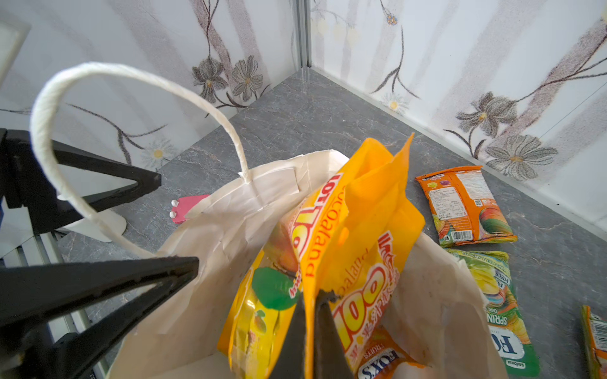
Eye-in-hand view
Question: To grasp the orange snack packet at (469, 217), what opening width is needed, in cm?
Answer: 12.0

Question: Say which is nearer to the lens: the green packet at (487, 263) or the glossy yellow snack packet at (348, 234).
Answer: glossy yellow snack packet

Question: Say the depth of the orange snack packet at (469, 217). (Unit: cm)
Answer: 38.6

